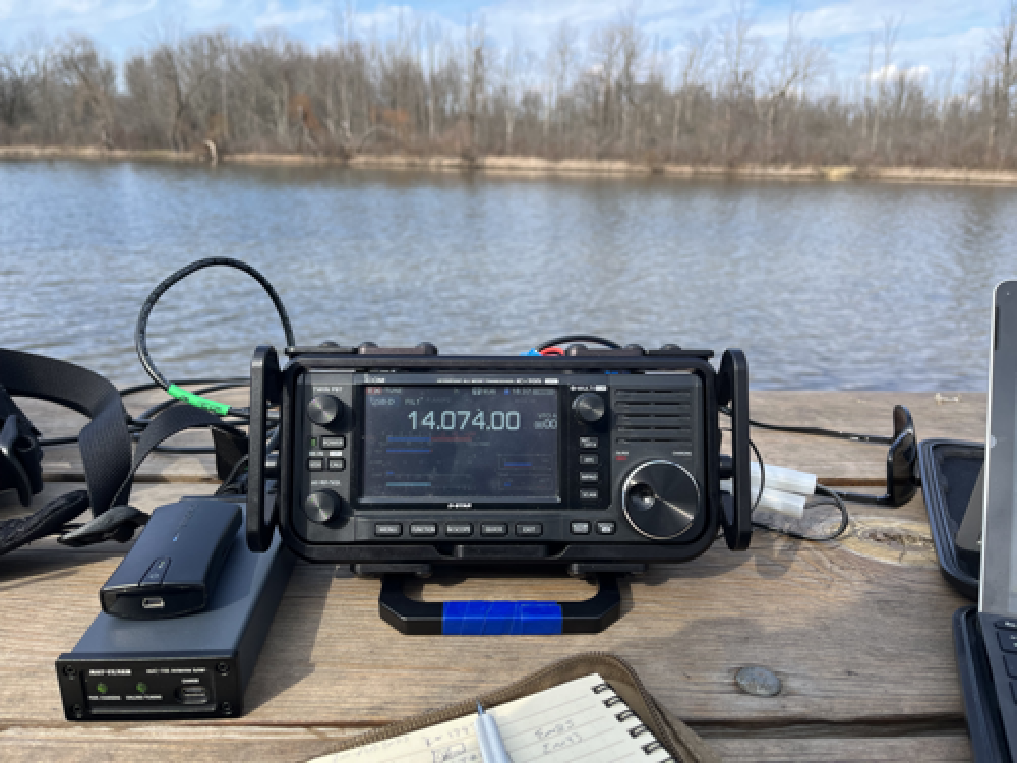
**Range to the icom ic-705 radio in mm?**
469

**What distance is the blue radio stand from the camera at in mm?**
455

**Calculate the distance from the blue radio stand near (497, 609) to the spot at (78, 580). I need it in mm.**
214

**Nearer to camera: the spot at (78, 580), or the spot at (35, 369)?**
spot at (78, 580)

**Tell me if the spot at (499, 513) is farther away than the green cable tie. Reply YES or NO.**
NO

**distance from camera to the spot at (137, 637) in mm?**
409

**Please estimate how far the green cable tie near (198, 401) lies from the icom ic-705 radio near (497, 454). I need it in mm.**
233

